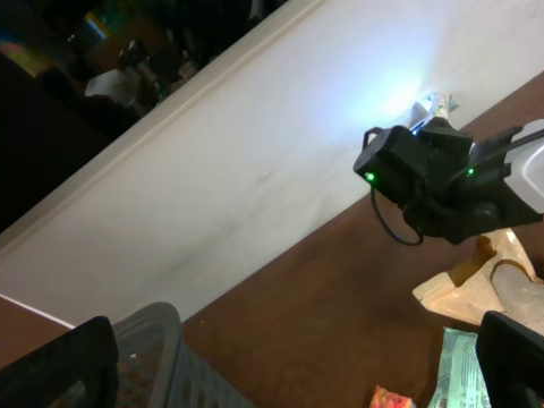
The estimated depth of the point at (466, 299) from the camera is 0.39 meters.
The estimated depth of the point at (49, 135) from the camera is 0.84 meters.
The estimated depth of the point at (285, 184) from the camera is 0.73 meters.
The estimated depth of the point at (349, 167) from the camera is 0.74 meters.
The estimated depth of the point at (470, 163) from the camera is 0.34 meters.
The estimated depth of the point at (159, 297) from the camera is 0.82 meters.
